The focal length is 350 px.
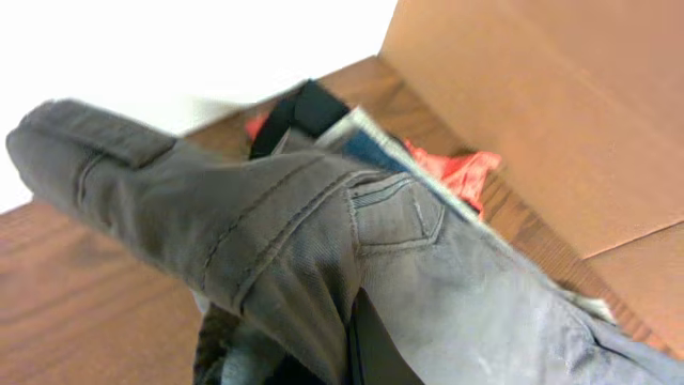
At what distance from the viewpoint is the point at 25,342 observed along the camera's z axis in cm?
29.0

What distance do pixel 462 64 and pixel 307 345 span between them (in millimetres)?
455

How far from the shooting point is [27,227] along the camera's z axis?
33.2 centimetres

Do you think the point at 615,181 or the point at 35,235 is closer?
the point at 35,235

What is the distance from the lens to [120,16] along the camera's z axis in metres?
0.255

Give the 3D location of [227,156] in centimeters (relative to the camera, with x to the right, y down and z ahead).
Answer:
(-13.2, -4.0, 40.8)

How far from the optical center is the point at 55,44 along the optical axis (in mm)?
243

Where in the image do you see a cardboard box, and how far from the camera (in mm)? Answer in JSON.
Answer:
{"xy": [534, 107], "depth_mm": 394}

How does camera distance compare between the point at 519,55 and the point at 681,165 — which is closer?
the point at 681,165

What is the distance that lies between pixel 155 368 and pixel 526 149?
18.17 inches

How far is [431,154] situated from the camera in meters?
0.477

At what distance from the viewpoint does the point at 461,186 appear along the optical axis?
0.448 meters

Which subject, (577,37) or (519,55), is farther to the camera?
(519,55)

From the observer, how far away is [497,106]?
0.431m

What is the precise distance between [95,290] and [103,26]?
0.229 metres

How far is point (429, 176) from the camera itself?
37.4 cm

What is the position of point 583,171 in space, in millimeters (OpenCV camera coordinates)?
(273, -22, 385)

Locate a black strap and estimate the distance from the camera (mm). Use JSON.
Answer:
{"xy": [305, 112], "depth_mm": 415}

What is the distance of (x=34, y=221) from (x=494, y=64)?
518mm
